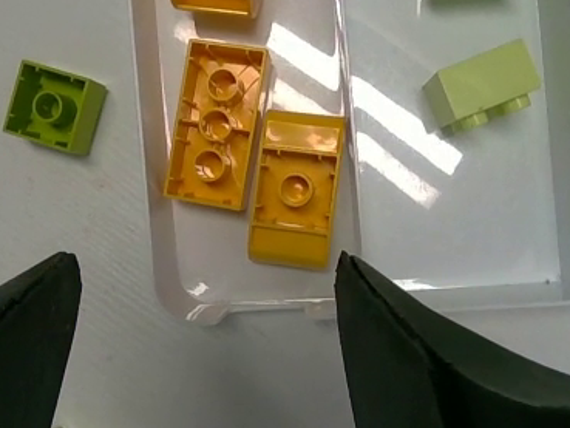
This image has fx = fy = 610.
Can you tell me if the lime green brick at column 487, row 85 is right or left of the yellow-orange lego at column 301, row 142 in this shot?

right

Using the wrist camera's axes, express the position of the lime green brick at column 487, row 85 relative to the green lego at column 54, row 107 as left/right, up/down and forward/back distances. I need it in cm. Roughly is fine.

right 17, up 0, back 5

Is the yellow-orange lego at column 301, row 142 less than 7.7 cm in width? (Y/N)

Y.

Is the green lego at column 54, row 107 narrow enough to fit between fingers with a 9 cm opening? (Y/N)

Y.

